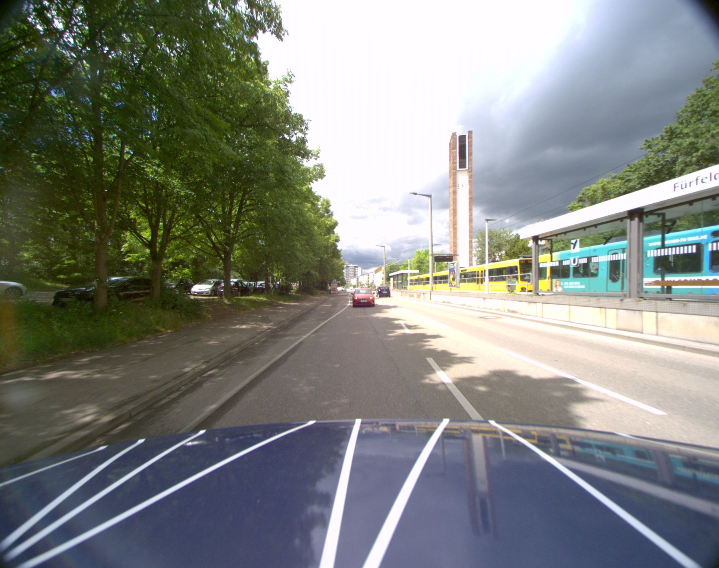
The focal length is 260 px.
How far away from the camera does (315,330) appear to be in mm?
10288

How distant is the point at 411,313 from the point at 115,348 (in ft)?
40.1

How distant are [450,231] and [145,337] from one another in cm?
6296

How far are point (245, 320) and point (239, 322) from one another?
2.30 feet

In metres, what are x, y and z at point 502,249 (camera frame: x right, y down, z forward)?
(20.13, -4.87, 36.83)

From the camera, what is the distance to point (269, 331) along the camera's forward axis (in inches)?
383

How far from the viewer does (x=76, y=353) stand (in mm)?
5632

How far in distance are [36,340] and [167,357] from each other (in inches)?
96.8

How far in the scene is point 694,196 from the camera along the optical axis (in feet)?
18.0

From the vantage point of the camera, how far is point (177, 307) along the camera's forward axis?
10083 mm

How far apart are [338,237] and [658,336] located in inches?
965

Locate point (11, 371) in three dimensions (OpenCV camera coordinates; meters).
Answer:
(-6.15, 1.55, 4.53)

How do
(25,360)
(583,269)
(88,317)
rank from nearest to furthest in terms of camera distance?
(25,360) → (88,317) → (583,269)

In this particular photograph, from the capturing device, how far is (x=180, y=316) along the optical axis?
390 inches

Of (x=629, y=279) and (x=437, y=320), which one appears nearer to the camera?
(x=629, y=279)

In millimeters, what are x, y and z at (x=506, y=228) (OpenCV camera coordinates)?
(20244, -7564, 36036)

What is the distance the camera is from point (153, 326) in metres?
8.15

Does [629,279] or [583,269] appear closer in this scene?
[629,279]

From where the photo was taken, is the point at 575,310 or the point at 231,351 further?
the point at 575,310

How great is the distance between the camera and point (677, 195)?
225 inches

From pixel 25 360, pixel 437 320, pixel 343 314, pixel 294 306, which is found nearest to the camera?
pixel 25 360

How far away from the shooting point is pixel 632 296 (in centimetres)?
674

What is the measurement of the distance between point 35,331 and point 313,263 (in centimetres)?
1851
